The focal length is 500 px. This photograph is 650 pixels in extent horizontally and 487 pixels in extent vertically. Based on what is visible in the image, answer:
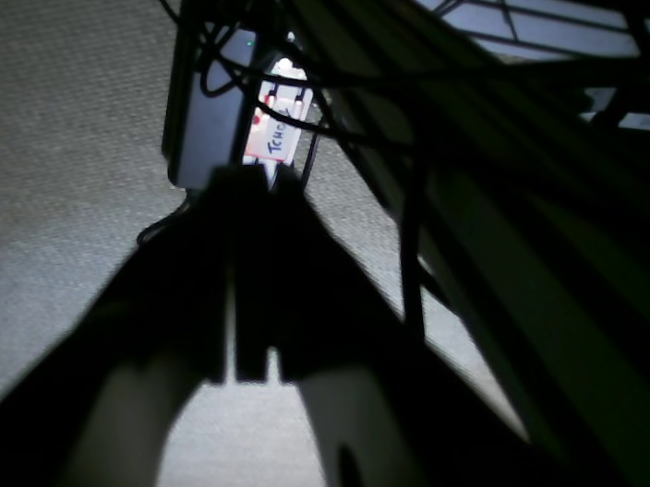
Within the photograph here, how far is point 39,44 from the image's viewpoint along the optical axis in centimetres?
52.5

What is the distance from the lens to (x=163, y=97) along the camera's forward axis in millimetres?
589

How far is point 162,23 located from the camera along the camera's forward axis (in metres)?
0.54

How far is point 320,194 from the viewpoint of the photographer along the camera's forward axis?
2.337ft

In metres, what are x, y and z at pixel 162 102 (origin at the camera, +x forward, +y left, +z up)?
(0.593, 0.200, 0.172)

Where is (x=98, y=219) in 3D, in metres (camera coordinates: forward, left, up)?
(0.667, 0.318, 0.035)

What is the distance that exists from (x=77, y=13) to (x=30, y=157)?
7.56 inches

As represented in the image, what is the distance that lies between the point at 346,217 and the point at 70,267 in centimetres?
41.9

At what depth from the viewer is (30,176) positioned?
60.9 cm

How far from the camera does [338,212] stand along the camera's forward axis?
740mm

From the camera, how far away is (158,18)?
0.54 m

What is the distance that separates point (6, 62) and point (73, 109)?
86 mm

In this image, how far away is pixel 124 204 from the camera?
2.171 ft

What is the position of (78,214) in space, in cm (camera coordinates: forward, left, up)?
(65.7, 34.2, 4.1)

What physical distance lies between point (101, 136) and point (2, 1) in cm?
17.5

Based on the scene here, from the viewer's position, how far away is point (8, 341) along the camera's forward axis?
0.77 meters

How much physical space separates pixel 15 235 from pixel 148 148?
0.785ft
